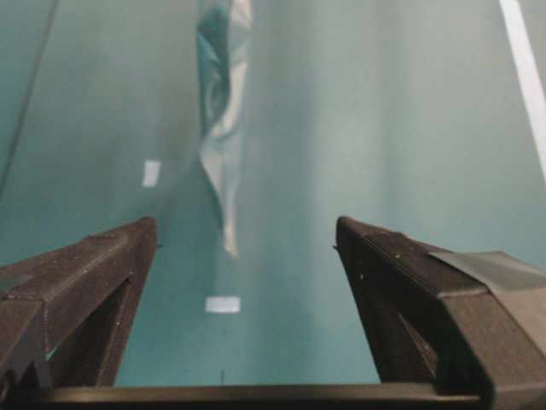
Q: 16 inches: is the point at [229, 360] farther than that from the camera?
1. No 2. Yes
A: 1
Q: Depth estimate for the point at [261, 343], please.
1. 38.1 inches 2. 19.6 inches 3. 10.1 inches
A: 3
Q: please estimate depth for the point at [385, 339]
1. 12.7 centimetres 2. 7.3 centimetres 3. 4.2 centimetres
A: 1
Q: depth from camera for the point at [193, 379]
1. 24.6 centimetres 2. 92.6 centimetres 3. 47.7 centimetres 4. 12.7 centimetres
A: 1
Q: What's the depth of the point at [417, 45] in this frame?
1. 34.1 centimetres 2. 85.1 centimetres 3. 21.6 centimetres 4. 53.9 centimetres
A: 1
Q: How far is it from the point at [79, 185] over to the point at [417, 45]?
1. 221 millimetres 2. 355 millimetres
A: 1
